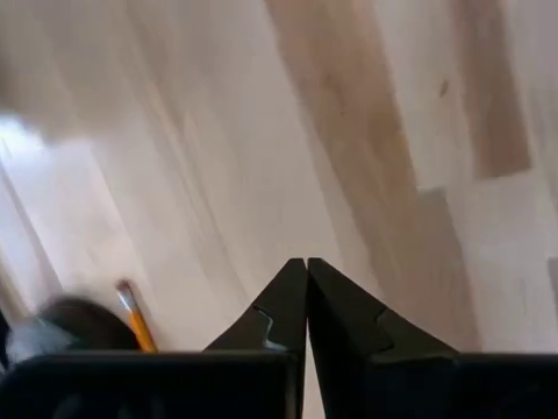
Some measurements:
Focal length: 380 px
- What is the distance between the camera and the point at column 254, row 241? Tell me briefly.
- Close to 21.3 centimeters.
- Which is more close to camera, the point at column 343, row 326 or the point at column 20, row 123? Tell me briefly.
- Going with the point at column 343, row 326.
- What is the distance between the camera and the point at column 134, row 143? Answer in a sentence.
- The camera is 22.0 centimeters from the point at column 134, row 143.
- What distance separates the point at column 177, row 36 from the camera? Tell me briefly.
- About 18.7 centimeters from the camera.
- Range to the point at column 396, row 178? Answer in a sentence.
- I'd say 17.2 centimeters.
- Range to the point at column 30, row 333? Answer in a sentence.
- The camera is 26.9 centimeters from the point at column 30, row 333.
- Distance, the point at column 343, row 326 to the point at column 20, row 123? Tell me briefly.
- Just about 26.9 centimeters.
